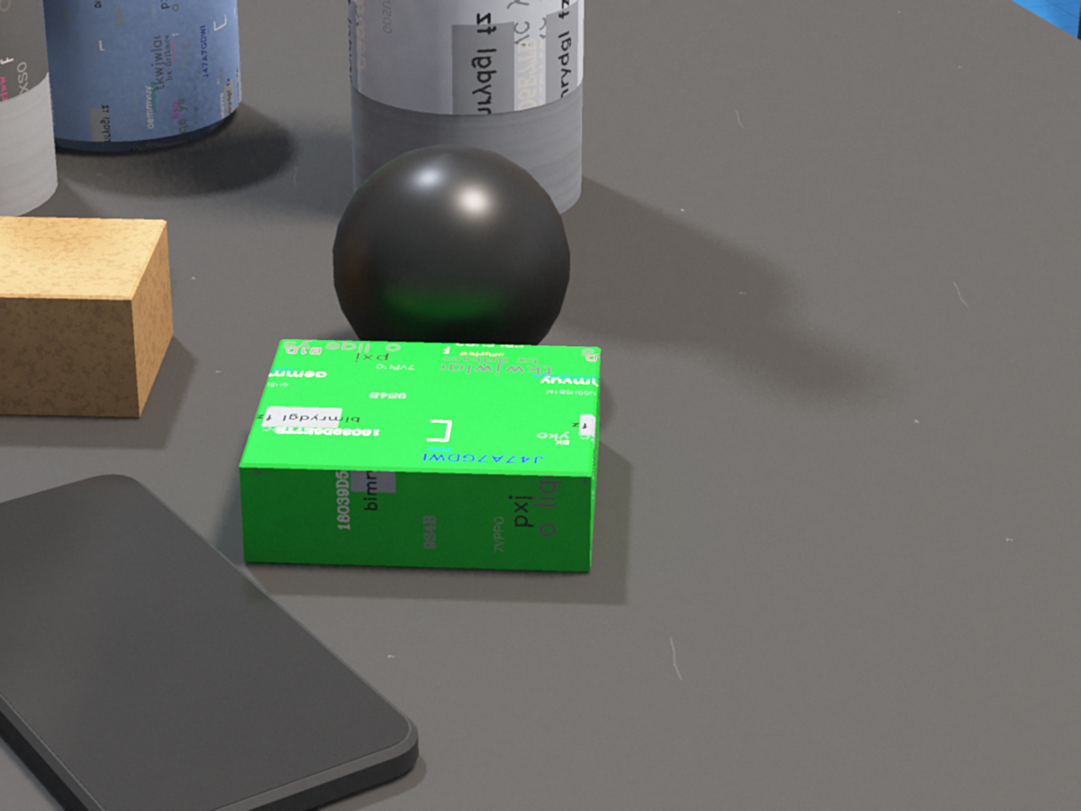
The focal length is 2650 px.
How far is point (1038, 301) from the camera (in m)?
0.804
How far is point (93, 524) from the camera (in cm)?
65.9
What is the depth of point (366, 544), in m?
0.654
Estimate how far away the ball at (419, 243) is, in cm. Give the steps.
Actual span ≈ 6.5 cm
Edge pixels: (334, 241), (568, 247)
Apparent span = √((568 − 334)² + (247 − 241)²) = 234 px
Depth = focal length × actual span ÷ apparent span = 2650 × 6.5 ÷ 234 = 73.6 cm
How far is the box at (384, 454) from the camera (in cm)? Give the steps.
Actual span ≈ 8.7 cm
Edge pixels: (244, 451), (597, 460)
Apparent span = √((597 − 244)² + (460 − 451)²) = 353 px
Depth = focal length × actual span ÷ apparent span = 2650 × 8.7 ÷ 353 = 65.3 cm
